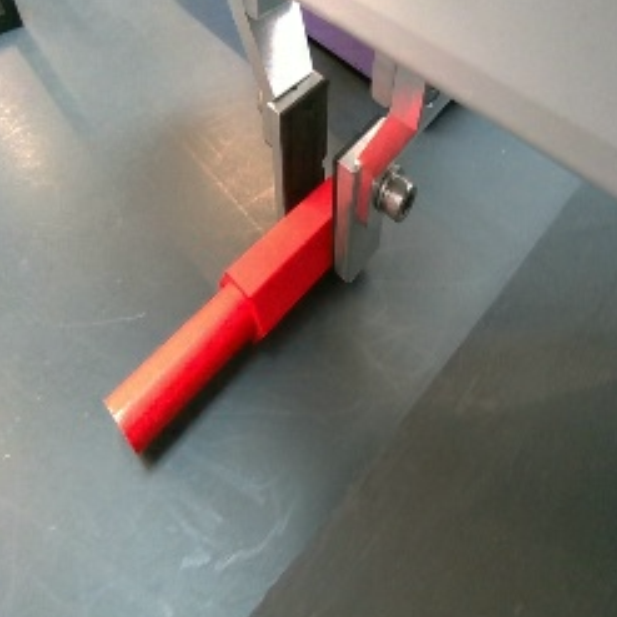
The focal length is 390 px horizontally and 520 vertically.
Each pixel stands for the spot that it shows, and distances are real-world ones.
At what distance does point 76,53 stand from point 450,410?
239 mm

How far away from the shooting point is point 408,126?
0.119 metres

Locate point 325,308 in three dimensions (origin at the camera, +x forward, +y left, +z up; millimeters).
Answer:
(143, -6, 0)

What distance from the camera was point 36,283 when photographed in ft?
0.466

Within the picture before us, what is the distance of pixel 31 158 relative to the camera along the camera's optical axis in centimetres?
17.4

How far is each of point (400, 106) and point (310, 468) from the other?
8.6 cm

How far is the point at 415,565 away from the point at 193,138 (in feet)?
0.543

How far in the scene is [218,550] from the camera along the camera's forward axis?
104 mm

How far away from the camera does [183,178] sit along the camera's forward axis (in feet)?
0.563

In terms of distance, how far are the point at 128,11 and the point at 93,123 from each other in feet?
0.295

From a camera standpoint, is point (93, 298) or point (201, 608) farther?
point (93, 298)

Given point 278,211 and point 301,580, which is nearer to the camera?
point 301,580

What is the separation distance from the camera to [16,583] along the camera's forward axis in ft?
0.323

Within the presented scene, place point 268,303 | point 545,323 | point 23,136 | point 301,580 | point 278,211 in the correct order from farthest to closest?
point 23,136, point 278,211, point 268,303, point 545,323, point 301,580

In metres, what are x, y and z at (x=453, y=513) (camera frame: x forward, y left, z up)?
(0.080, -0.030, -0.032)

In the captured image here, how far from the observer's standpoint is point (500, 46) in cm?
6.1

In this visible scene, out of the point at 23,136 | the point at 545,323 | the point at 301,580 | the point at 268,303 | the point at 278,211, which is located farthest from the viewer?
the point at 23,136

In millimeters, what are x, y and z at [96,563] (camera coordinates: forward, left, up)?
(101, 56, -50)

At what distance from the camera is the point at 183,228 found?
15.8 centimetres

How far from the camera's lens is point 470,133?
19.6cm

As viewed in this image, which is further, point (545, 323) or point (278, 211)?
point (278, 211)
